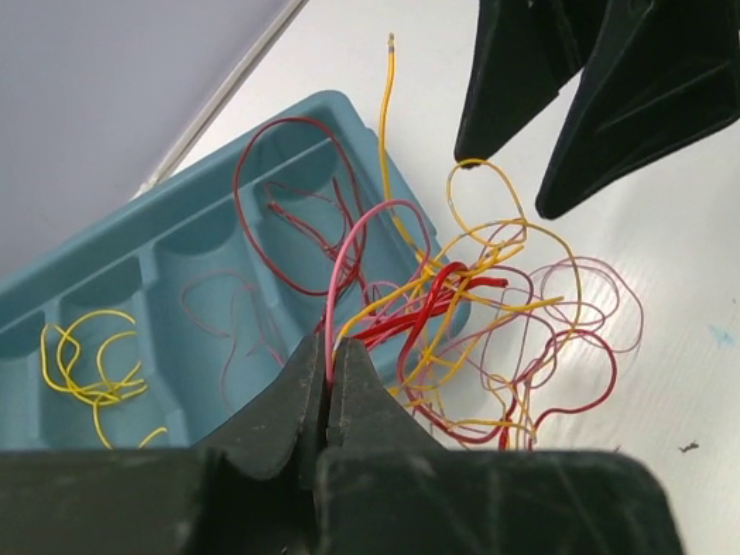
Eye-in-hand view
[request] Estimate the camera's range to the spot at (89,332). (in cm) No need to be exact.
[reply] about 56 cm
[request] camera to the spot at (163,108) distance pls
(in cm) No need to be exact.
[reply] about 72 cm
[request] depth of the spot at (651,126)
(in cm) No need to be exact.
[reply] about 21 cm
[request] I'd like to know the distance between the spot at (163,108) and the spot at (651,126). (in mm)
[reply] about 655 mm
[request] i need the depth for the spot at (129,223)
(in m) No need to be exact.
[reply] about 0.55 m
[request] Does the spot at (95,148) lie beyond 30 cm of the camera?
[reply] yes
